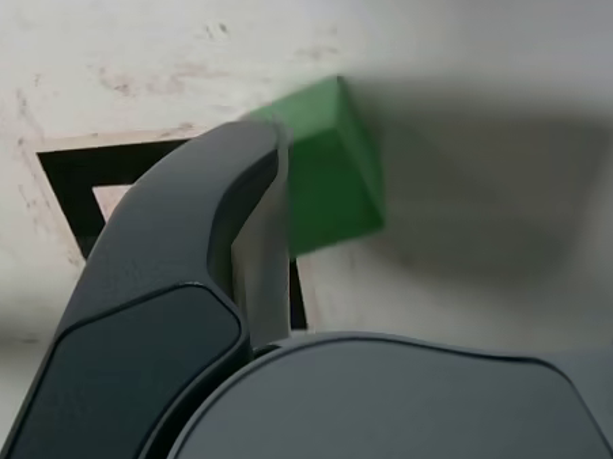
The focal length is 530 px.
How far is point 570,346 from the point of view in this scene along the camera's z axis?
0.244 m

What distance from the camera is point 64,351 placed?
6.9cm

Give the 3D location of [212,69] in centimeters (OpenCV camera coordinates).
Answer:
(-3.2, -5.5, 17.6)

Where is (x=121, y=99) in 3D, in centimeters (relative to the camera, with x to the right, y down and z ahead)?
(-6.7, -4.7, 18.6)

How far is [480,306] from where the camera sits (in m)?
0.234

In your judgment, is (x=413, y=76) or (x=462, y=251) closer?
(x=413, y=76)

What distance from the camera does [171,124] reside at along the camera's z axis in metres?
0.191

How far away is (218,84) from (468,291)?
134mm

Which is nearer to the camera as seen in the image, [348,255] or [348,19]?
[348,19]

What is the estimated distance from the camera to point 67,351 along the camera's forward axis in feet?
0.227

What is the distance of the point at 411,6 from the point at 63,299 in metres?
0.208

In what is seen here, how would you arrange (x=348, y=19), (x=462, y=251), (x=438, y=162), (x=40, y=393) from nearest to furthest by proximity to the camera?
1. (x=40, y=393)
2. (x=348, y=19)
3. (x=438, y=162)
4. (x=462, y=251)

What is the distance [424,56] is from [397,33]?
0.012m

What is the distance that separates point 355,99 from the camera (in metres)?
0.180

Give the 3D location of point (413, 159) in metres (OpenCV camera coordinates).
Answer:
(0.038, -0.025, 0.193)

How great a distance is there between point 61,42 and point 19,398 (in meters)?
0.239

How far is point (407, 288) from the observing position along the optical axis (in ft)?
0.761

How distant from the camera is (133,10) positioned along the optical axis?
16.5 cm

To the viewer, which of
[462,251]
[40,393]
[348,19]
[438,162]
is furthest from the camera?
[462,251]

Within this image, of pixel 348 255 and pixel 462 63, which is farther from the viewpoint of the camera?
pixel 348 255

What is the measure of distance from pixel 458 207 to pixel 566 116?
0.048 metres

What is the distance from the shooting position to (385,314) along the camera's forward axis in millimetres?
243
